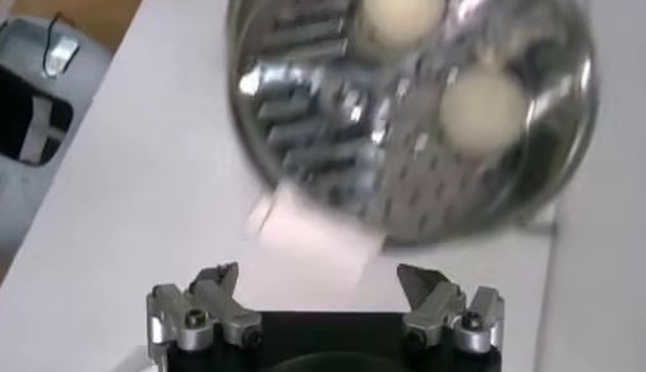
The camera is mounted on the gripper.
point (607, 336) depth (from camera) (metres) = 0.53
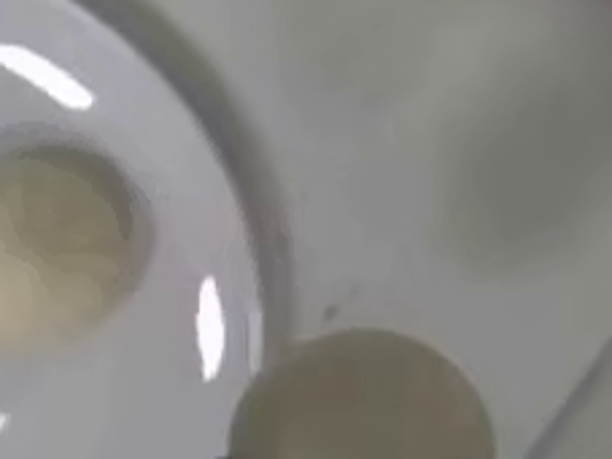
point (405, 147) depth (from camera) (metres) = 0.47
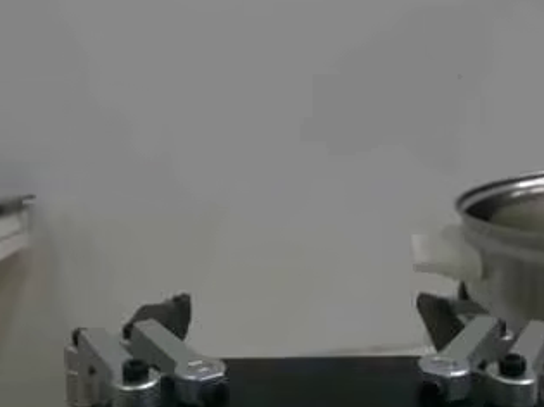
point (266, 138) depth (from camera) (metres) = 0.65
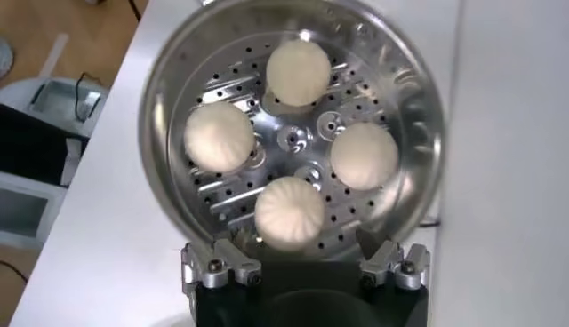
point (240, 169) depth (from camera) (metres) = 0.34
